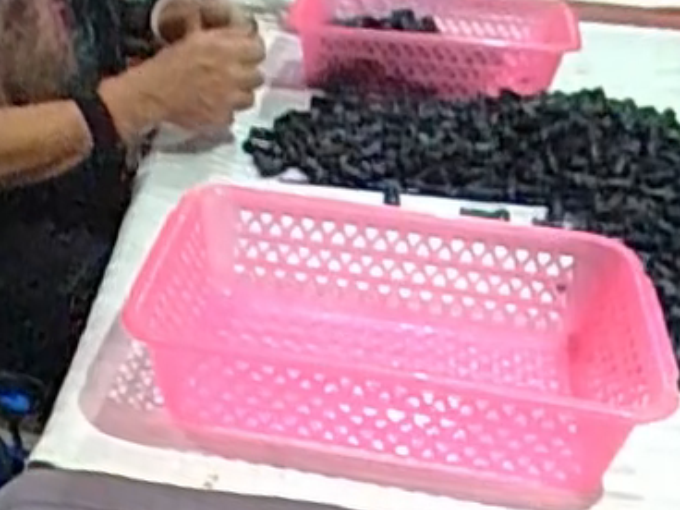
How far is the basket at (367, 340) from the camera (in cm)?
72.3
